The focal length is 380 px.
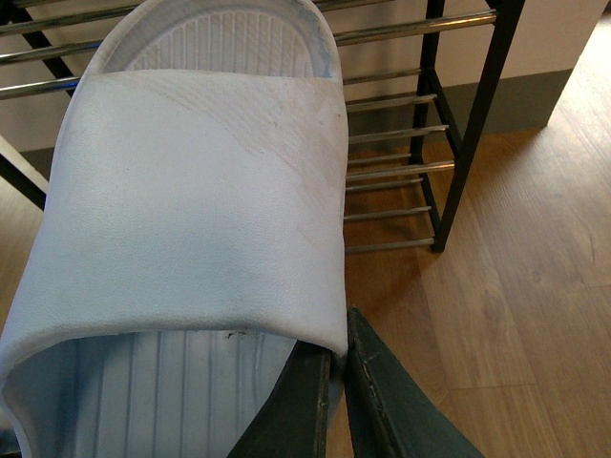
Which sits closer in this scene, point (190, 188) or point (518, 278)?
point (190, 188)

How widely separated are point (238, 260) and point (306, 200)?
23 mm

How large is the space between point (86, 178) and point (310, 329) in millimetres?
60

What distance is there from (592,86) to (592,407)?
62.3 centimetres

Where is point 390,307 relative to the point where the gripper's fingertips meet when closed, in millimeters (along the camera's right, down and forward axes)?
(116, 85, 451)

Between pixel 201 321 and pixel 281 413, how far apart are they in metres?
0.021

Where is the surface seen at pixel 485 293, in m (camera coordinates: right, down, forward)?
(0.258, 0.086, 0.543)

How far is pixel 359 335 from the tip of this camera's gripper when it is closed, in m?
0.022

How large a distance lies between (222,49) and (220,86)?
4.6 centimetres

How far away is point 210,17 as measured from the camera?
128 mm

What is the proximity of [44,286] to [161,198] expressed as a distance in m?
0.029

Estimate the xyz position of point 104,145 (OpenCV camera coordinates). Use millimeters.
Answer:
(-47, -21, 89)

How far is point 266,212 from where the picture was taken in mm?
81

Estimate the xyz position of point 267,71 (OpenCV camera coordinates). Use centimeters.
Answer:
(-1.3, -5.5, 12.9)

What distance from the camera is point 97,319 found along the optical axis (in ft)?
0.225

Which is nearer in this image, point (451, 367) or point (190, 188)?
point (190, 188)

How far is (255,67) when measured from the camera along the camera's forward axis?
13.0 cm

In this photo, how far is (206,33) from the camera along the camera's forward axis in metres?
0.130

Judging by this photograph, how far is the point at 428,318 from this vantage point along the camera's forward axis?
0.535 meters

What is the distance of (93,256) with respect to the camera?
7.5 centimetres

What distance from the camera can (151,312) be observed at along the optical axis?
0.068m

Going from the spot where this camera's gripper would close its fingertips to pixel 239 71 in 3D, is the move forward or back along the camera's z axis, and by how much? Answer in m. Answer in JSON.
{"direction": "forward", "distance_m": 0.031}

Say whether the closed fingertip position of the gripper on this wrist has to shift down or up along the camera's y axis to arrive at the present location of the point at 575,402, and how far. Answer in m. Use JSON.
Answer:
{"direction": "down", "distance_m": 0.183}

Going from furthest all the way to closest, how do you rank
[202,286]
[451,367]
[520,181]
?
[520,181], [451,367], [202,286]

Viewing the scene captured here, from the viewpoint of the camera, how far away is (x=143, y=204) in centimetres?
8.0

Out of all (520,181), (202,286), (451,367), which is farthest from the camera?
(520,181)

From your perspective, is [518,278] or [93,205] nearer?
[93,205]
